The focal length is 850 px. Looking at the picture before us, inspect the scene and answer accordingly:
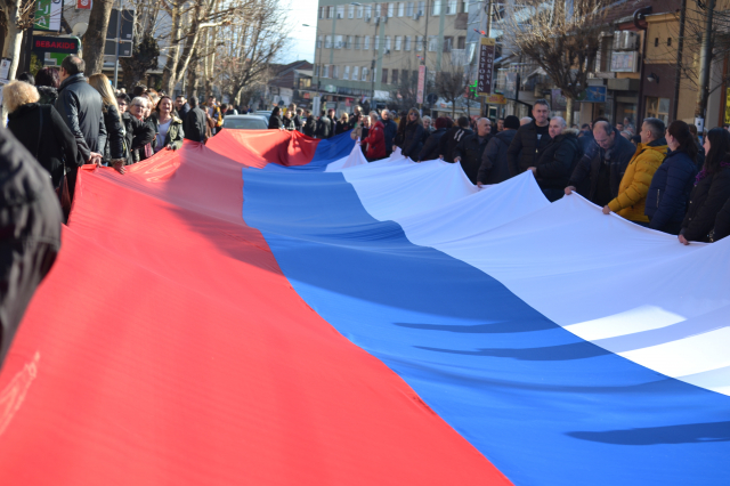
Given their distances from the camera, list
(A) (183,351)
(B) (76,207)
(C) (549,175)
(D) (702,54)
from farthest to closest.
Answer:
(D) (702,54) > (C) (549,175) > (B) (76,207) > (A) (183,351)

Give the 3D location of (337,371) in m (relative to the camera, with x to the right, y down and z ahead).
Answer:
(-0.14, 0.63, 4.16)

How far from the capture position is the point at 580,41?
28953 millimetres

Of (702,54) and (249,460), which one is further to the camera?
(702,54)

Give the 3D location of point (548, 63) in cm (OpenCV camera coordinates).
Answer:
(638, -626, 2966)

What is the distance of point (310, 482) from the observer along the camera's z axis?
2982mm

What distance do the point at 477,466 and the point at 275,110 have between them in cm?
2180

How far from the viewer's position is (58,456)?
2240 mm

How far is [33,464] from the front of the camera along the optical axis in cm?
217

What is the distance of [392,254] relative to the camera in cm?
812

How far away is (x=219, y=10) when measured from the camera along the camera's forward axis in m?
34.8

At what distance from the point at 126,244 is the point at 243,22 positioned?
3060 centimetres

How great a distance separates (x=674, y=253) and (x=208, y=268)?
3.42m

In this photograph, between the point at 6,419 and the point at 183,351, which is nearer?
the point at 6,419

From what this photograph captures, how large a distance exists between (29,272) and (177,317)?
234 cm

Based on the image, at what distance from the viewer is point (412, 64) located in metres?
76.5

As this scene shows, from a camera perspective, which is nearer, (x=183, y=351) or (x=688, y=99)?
(x=183, y=351)

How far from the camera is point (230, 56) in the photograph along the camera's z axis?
53.8 metres

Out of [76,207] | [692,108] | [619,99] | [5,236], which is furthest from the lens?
[619,99]

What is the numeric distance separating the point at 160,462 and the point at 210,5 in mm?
32103

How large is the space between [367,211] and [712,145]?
612 centimetres

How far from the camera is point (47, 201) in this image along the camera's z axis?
1446 millimetres

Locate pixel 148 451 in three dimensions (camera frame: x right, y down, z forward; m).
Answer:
(-0.65, 0.63, 2.55)
